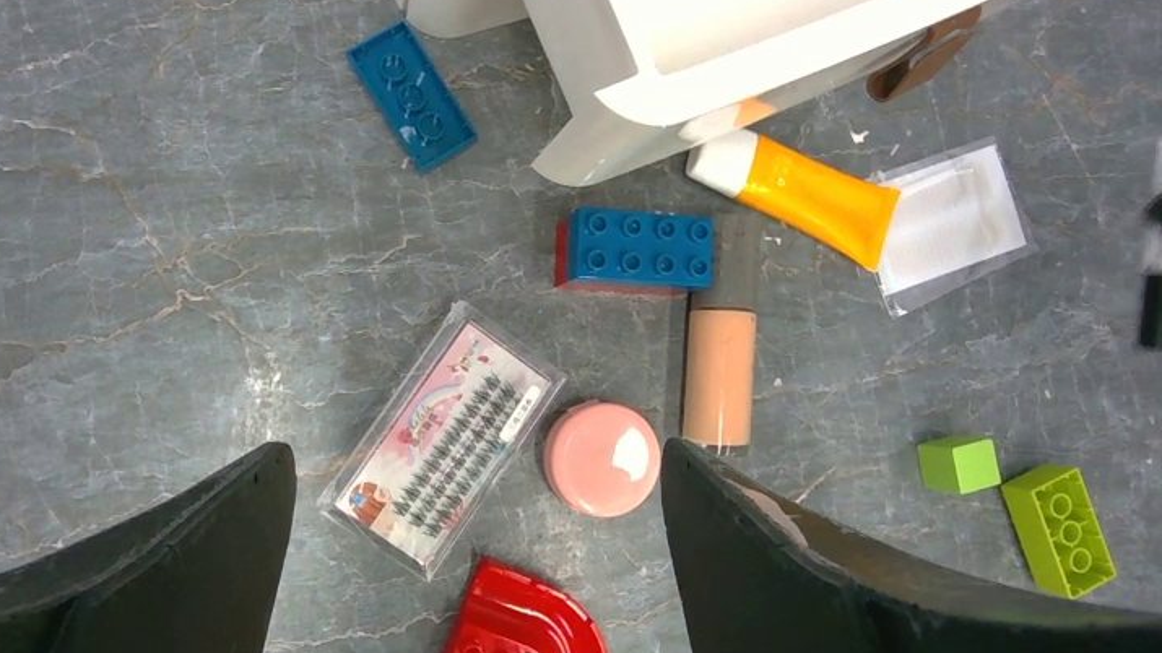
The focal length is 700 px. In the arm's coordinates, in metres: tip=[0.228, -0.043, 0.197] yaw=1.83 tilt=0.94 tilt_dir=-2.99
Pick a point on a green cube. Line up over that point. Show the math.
Green cube: pixel (958, 460)
Where the gripper would land: (416, 428)
Offset right in the image ≈ 0.276 m
Offset up in the image ≈ -0.018 m
Image right, in the arm's axes = (cos(yaw), sin(yaw)) = (cos(1.83), sin(1.83)) = (-0.256, 0.967)
Image up, in the arm's axes = (-sin(yaw), cos(yaw)) = (-0.967, -0.256)
Move = offset right × image right + offset up × image up = 0.276 × (-0.256, 0.967) + (-0.018) × (-0.967, -0.256) = (-0.053, 0.272) m
Goal = tip + move = (0.228, -0.043) + (-0.053, 0.272) = (0.175, 0.229) m
Length of the move = √((-0.053)² + 0.272²) = 0.277 m
Lined up before the move (within 0.02 m)? 0.277 ≥ 0.02, so no
